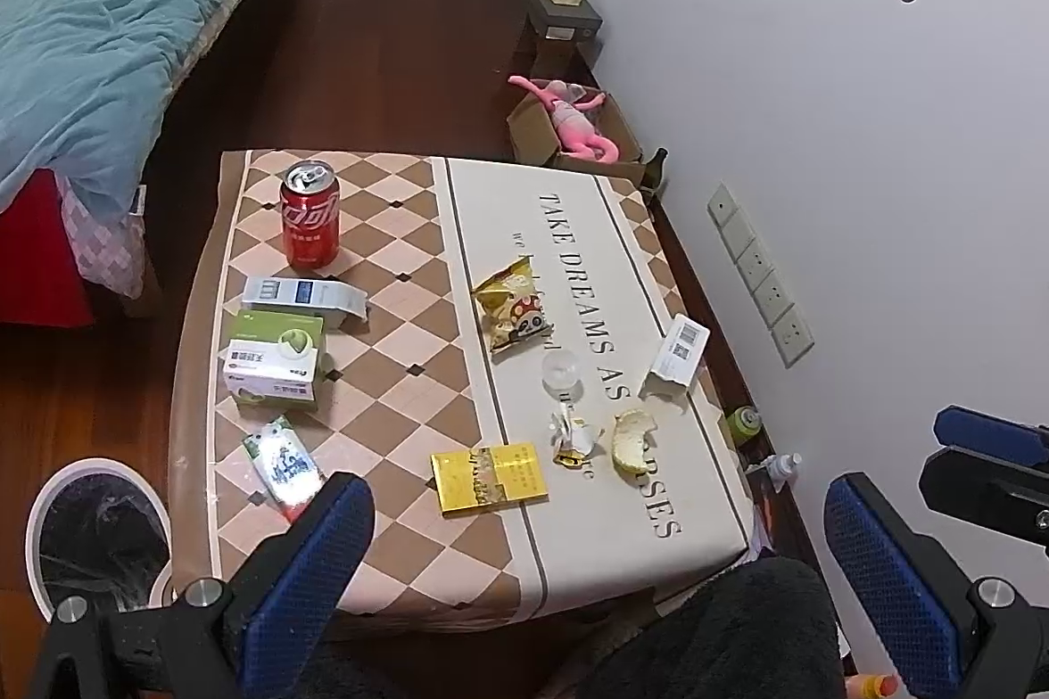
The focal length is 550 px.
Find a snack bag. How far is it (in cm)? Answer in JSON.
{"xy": [513, 317], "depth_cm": 58.7}
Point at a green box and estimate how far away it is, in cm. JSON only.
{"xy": [274, 357], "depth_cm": 42.1}
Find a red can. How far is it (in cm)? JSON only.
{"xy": [309, 215], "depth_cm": 46.6}
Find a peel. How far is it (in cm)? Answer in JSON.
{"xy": [633, 442], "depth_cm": 60.0}
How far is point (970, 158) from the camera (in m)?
0.70
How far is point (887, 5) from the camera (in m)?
0.79
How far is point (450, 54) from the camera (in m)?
1.70
